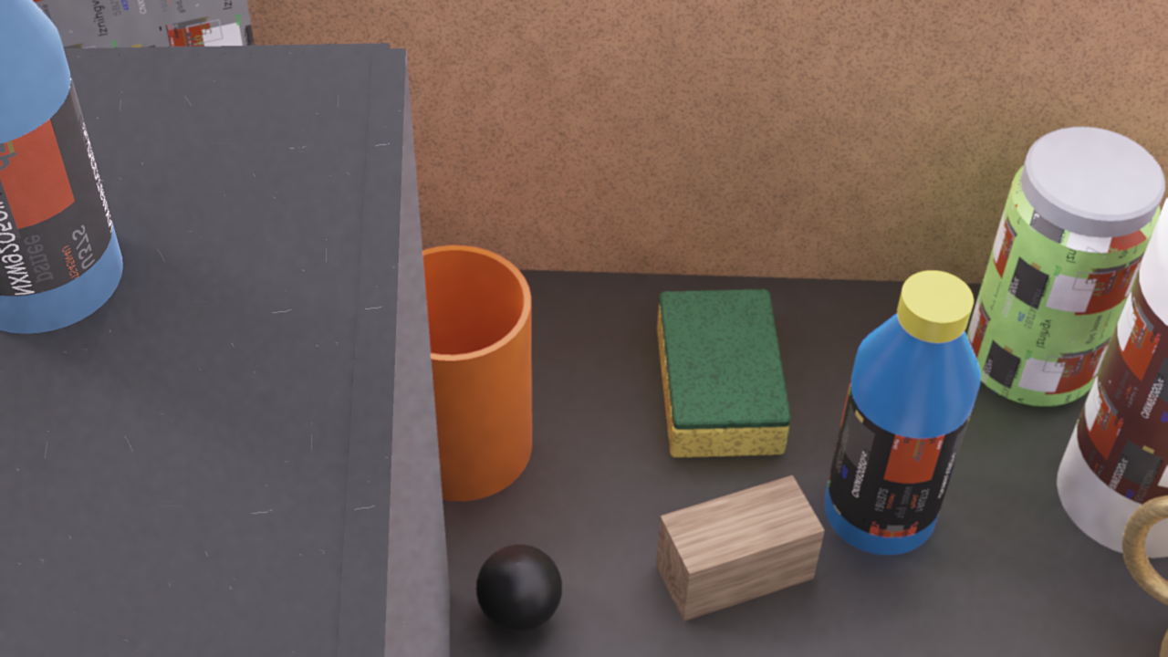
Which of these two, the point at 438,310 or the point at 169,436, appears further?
the point at 438,310

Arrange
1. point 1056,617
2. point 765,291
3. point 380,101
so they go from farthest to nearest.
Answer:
point 765,291, point 1056,617, point 380,101

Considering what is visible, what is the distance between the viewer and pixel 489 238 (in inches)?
34.77

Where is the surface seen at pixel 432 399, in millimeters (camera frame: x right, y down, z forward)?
(-60, 28, 633)

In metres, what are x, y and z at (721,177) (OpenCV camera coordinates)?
(0.072, -0.080, 0.845)

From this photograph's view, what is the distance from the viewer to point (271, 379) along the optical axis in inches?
16.75

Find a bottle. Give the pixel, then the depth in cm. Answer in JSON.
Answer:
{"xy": [904, 419], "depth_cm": 70.1}

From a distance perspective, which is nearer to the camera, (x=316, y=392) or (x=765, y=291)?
(x=316, y=392)

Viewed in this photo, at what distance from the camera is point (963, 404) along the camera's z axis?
701 mm

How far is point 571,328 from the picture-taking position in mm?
872

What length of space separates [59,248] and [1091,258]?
0.503m

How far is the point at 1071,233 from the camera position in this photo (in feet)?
2.461

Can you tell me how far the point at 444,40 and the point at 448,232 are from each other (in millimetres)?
132

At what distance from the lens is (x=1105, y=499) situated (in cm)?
76.4

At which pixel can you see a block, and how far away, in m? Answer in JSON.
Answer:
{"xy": [738, 547], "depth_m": 0.730}

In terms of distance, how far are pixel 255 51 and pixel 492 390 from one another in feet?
0.849

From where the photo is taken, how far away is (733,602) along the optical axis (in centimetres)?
75.6

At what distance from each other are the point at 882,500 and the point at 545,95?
260 mm

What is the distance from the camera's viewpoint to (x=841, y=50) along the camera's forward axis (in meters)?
0.780
